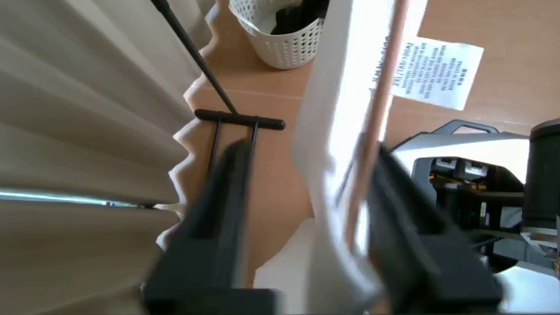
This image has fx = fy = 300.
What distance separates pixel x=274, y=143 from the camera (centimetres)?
That's 128.5 cm.
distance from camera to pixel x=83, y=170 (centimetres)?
I'd say 77.7 cm.
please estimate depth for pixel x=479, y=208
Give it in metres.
Close to 0.815 m.
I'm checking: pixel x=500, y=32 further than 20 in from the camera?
yep
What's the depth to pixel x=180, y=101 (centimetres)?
Around 120.6 cm.
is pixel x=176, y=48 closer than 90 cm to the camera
nope
